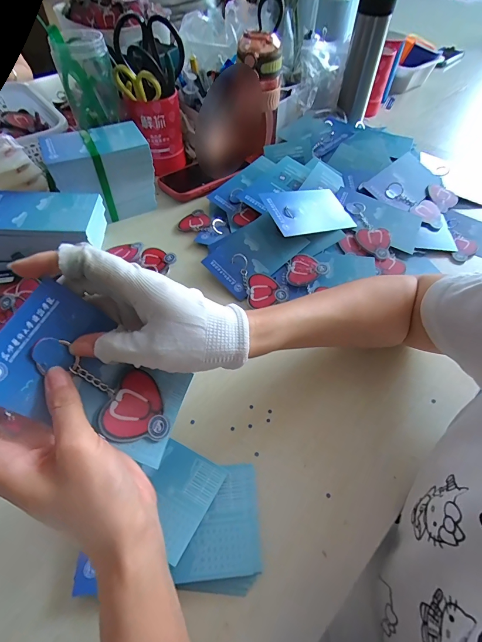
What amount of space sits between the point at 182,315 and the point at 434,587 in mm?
260

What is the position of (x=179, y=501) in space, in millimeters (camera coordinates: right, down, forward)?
(-52, 152, 278)

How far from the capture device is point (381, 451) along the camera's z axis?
0.326 m

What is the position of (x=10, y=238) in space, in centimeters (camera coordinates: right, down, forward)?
(-28.2, -10.1, 40.3)

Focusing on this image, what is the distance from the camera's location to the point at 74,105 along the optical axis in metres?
0.493

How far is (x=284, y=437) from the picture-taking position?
328 millimetres

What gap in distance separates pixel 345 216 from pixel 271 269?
0.515 feet

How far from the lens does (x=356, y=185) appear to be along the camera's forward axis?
543 mm

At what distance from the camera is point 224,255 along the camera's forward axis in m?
0.454

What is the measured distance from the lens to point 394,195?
0.540 meters

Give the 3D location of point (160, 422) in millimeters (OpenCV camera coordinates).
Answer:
(-61, 77, 250)

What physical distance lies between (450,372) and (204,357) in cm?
29.5

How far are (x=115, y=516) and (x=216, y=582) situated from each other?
13.3 centimetres

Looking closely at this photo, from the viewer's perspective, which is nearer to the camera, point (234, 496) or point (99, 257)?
point (99, 257)

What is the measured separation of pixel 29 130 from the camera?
0.651 meters

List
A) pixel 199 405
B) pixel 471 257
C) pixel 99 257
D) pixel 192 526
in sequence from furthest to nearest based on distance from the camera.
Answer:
1. pixel 471 257
2. pixel 199 405
3. pixel 192 526
4. pixel 99 257

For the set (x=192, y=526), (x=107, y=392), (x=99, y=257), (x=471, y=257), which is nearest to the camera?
(x=99, y=257)

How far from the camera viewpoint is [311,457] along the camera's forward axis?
1.039 ft

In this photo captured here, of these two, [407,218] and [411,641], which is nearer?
[411,641]

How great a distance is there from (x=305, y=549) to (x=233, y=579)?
62mm

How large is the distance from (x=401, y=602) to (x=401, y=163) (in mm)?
607

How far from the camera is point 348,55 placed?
705mm

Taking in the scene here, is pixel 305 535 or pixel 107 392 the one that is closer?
pixel 107 392
